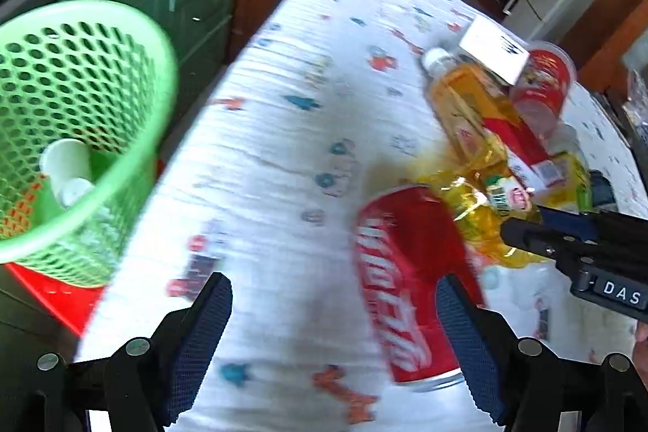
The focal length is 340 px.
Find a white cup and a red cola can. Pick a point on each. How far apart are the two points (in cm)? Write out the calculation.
White cup: pixel (65, 164), depth ~ 32.4 cm
Red cola can: pixel (400, 286), depth ~ 17.4 cm
Gap across the image ~ 37.6 cm
Depth gap = 32.4 - 17.4 = 15.0 cm
Straight-line distance = sqrt(gap across the image**2 + depth gap**2) = sqrt(37.6**2 + 15.0**2) = 40.5 cm
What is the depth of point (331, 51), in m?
0.325
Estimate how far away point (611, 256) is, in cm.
12.9
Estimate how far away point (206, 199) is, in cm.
20.8
